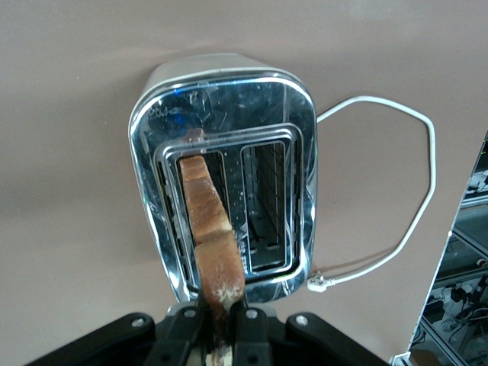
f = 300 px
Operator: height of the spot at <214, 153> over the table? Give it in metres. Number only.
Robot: 0.175
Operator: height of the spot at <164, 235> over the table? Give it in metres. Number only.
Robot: 0.179
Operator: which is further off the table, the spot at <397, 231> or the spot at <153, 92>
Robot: spot at <153, 92>
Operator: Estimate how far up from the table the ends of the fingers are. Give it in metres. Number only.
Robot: 0.280
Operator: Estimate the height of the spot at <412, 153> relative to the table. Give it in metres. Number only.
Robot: 0.000
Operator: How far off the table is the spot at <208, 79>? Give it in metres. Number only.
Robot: 0.176
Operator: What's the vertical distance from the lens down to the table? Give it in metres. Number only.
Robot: 0.398
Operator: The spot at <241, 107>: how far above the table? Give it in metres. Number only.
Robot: 0.181
